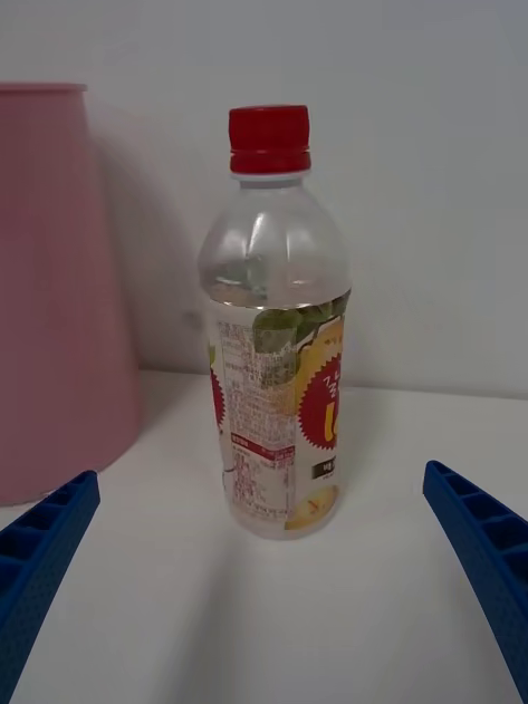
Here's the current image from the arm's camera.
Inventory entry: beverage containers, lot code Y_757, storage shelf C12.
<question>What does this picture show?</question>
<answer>A clear bottle with a red cap and a colorful label stands on a white surface beside a pink container, with two blue gripper fingers at the edges of the view.</answer>
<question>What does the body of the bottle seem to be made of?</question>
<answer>It seems to be made of clear plastic.</answer>
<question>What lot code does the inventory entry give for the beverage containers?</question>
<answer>Y_757</answer>
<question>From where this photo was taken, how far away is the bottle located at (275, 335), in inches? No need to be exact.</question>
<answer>7</answer>
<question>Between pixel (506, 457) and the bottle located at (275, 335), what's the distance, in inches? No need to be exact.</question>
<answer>8</answer>
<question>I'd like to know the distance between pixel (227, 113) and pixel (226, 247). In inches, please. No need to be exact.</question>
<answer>6</answer>
